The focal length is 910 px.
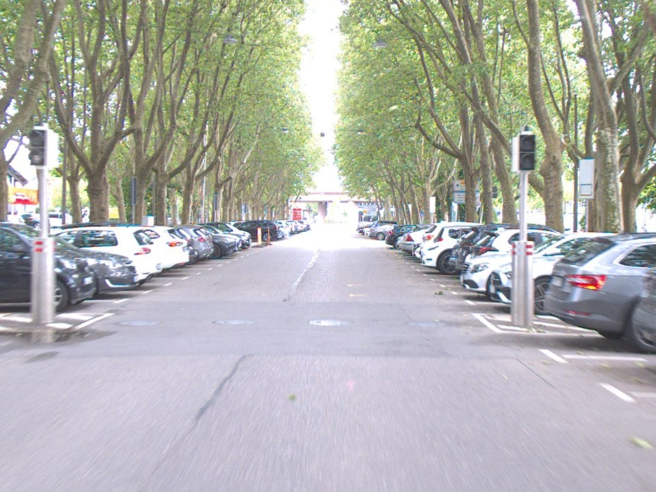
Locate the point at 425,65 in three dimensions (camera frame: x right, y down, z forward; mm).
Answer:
(5617, -9930, 52378)

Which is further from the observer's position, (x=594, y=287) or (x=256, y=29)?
(x=256, y=29)

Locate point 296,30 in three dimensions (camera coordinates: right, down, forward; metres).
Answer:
(-2.24, -14.52, 64.26)

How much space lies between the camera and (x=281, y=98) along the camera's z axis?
6183cm

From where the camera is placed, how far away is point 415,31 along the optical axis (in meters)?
48.2

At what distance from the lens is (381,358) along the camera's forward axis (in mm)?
10347

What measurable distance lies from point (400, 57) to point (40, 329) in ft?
159

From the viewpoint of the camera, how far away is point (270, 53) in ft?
213

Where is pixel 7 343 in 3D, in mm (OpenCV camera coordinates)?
(-4178, 1211, 12030)

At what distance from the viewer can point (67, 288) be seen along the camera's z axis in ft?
53.6

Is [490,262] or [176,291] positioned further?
[176,291]

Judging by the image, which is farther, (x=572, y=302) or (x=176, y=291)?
(x=176, y=291)

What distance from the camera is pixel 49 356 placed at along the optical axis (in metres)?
10.8

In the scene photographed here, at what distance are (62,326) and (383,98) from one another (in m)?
40.7

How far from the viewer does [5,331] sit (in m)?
13.4

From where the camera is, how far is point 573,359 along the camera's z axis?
10.6 m

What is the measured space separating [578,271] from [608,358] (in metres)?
1.33

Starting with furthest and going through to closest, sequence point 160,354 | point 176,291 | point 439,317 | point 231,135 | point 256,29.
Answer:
1. point 231,135
2. point 256,29
3. point 176,291
4. point 439,317
5. point 160,354

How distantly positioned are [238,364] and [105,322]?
5370 millimetres

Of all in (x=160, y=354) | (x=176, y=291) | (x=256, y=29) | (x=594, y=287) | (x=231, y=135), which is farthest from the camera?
(x=231, y=135)

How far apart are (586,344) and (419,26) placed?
41.9 metres

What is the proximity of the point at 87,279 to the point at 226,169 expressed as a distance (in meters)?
60.2

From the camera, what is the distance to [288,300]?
18340 mm
